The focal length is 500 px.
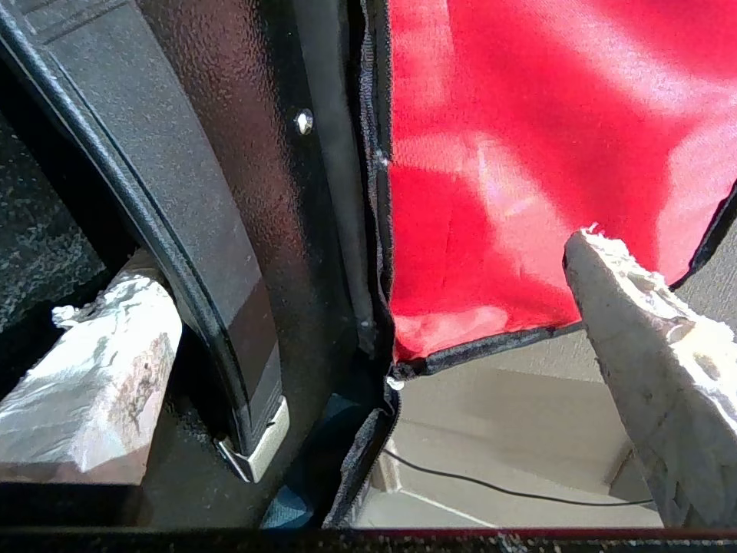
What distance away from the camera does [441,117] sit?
189 millimetres

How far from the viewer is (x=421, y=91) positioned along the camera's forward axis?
0.18 metres

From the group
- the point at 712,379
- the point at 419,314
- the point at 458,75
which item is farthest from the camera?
the point at 419,314

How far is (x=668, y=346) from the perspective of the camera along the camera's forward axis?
86 mm

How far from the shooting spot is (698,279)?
318 mm

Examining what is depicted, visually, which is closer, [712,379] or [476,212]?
[712,379]

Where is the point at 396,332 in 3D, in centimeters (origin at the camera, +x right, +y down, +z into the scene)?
(1.4, 2.8, 25.2)

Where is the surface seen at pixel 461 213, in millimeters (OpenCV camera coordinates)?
(40, -27, 217)

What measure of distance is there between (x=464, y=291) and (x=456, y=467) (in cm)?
49.8

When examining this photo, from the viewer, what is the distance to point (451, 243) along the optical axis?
227 mm

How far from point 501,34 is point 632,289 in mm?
113

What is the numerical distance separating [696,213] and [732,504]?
202 mm

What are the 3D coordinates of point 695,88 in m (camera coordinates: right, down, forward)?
(0.125, -0.072, 0.197)

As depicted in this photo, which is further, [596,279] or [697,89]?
[697,89]

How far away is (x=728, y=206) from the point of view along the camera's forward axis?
237 millimetres

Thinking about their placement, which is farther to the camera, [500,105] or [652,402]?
[500,105]

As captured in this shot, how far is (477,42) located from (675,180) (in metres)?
0.11

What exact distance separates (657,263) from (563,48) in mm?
127

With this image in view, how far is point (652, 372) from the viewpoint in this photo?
89 millimetres

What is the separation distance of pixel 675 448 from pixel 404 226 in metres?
0.15

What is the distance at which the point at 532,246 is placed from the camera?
0.23 m

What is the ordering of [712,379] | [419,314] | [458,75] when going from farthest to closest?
1. [419,314]
2. [458,75]
3. [712,379]

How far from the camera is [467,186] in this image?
0.684ft
